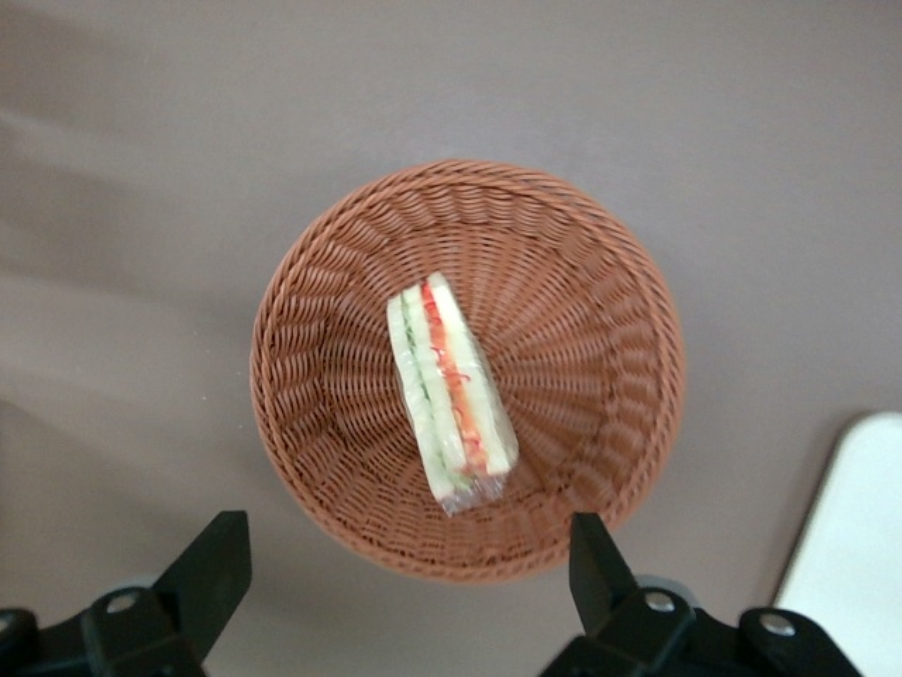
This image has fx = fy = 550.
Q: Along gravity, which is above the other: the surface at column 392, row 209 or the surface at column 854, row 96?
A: the surface at column 392, row 209
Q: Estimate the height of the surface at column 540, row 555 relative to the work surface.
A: 56 mm
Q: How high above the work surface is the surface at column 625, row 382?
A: 27 mm
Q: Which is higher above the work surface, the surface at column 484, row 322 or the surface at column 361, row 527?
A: the surface at column 361, row 527
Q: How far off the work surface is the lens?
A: 416 mm
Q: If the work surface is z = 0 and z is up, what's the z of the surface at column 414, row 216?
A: 30 mm
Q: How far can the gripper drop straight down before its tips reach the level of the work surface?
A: 264 mm
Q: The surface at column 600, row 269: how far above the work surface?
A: 34 mm
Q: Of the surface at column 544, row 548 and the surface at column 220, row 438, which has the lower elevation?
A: the surface at column 220, row 438
